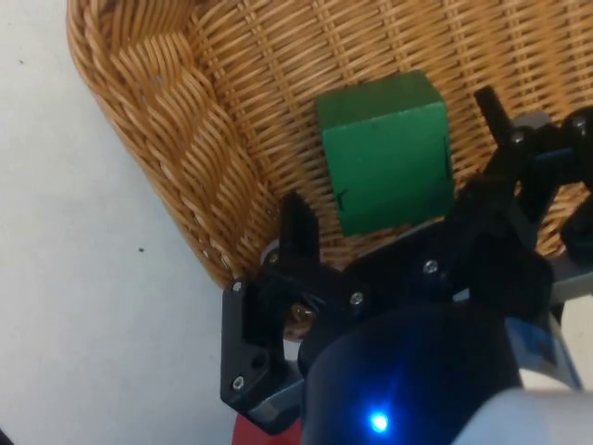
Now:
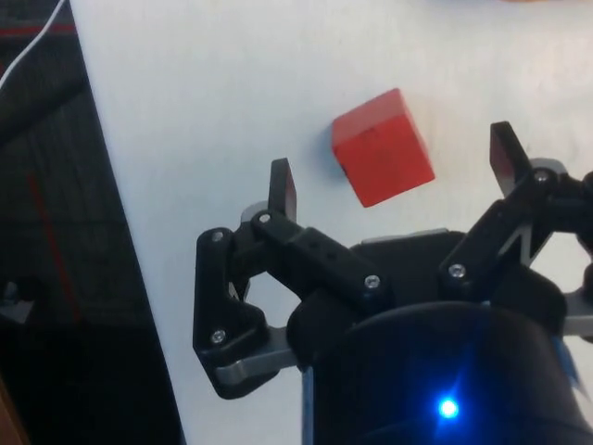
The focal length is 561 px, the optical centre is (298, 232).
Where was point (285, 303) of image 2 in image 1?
out of view
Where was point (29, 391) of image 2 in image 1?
out of view
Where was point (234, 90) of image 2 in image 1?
[136, 417]
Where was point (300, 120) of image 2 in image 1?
[207, 422]
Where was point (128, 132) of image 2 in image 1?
out of view
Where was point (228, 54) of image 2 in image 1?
[116, 393]
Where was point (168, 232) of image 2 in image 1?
out of view
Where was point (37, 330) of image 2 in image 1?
out of view
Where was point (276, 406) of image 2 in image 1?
out of view
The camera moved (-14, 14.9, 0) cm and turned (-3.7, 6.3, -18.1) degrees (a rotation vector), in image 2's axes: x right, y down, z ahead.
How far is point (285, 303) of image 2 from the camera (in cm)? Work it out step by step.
In image 1: out of view, so can't triangulate
Estimated depth: about 46.7 cm
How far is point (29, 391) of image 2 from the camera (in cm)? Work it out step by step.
In image 1: out of view, so can't triangulate
Estimated depth: about 145.7 cm
